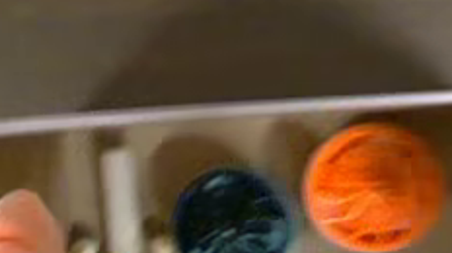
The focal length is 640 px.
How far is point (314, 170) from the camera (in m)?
0.254
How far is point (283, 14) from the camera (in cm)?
28.2
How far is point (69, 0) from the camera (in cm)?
30.1
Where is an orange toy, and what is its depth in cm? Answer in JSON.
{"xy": [376, 185], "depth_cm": 24.4}
